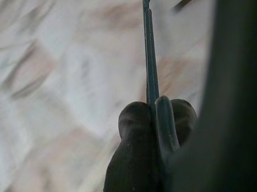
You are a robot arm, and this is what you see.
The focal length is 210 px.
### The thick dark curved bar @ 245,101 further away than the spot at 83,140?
No.

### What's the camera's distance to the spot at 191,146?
~0.090m.

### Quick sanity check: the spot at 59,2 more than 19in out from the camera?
Yes.

